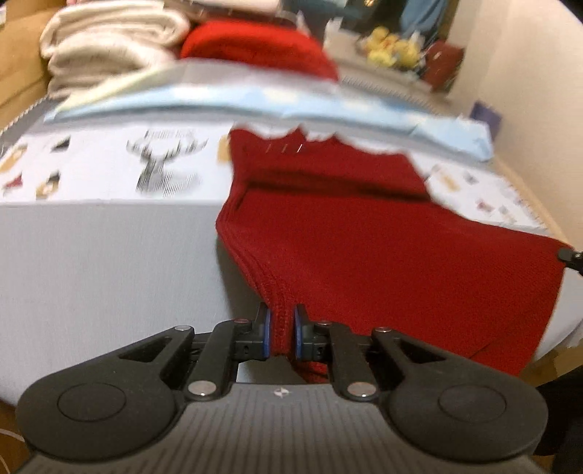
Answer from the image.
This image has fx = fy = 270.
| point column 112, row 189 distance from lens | 40 centimetres |
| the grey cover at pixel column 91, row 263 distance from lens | 30 centimetres |
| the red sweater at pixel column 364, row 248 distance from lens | 38 centimetres |
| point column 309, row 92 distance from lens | 84 centimetres |
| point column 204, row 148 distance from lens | 53 centimetres |
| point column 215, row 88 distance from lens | 73 centimetres |
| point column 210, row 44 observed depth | 66 centimetres |
